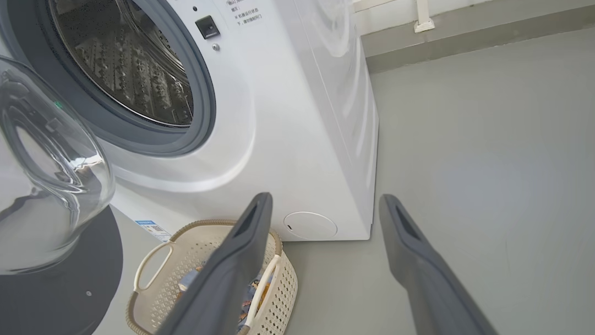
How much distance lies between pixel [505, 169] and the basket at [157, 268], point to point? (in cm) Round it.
77 centimetres
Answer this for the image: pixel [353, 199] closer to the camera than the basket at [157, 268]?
Yes
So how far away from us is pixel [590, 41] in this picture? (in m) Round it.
0.72 metres
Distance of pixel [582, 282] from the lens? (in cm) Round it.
38 centimetres
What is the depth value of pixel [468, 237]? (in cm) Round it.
50 centimetres
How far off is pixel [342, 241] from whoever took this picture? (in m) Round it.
0.61 metres
